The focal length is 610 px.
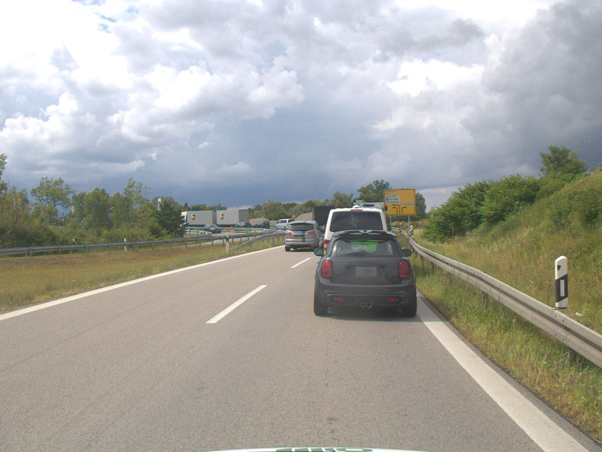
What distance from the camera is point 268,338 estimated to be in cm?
829

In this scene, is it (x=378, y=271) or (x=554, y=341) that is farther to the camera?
(x=378, y=271)

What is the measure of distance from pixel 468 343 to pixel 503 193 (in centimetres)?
4216

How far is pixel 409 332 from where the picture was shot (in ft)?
28.9

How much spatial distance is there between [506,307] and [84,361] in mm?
7077

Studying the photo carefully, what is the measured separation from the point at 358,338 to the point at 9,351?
4.43 meters

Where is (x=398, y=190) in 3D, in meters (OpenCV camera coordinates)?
(12.65, -4.45, 78.97)

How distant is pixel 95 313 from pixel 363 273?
468 cm

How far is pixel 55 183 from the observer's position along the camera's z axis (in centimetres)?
7007

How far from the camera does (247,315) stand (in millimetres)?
10266

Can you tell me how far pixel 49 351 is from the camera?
24.0 feet

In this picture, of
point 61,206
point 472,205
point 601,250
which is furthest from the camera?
point 61,206

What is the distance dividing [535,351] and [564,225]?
19436 mm

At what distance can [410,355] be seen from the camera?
7.10 m

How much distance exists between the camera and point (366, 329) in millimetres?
9051

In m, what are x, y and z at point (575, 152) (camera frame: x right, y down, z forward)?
(27.87, -7.09, 62.08)

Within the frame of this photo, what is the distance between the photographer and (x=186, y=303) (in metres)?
11.9

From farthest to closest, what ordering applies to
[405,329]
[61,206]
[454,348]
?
[61,206] > [405,329] > [454,348]

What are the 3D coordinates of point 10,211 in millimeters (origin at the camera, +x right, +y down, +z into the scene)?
(-27598, -1300, 57331)

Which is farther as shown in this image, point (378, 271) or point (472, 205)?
point (472, 205)

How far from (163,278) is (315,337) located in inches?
393

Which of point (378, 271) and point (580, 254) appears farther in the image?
point (580, 254)

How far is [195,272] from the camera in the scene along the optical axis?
1956cm
